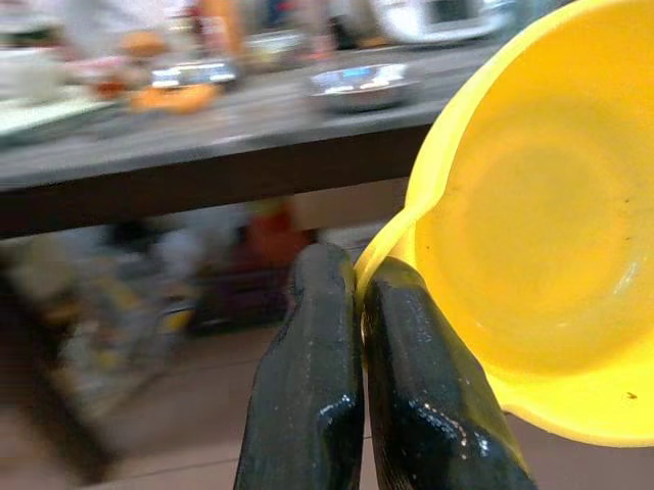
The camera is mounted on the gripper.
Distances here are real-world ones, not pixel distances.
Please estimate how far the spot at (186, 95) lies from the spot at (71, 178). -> 0.210m
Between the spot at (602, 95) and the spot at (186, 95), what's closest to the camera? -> the spot at (602, 95)
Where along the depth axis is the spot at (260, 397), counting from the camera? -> 0.059m
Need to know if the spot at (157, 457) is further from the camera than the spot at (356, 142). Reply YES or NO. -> YES
